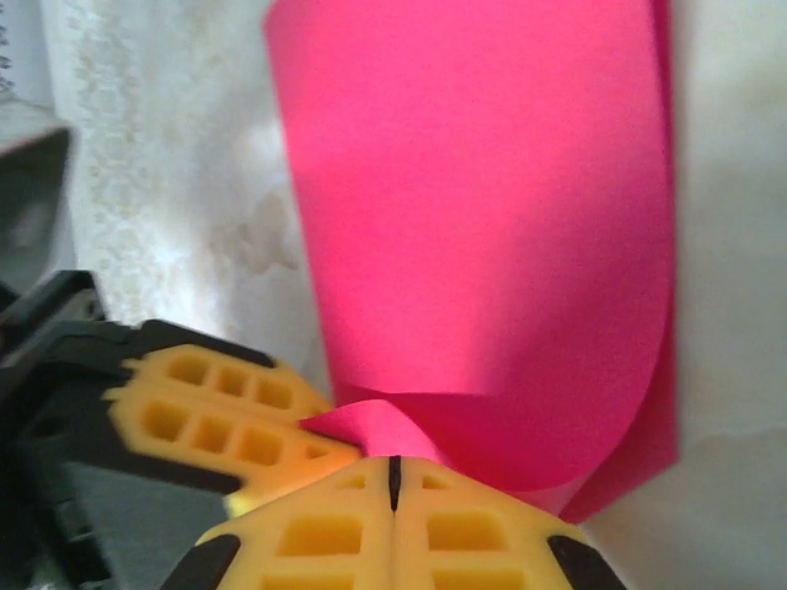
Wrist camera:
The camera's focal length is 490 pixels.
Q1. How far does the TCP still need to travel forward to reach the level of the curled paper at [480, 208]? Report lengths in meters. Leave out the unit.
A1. 0.026

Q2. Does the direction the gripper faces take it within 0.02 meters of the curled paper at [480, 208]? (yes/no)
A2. no

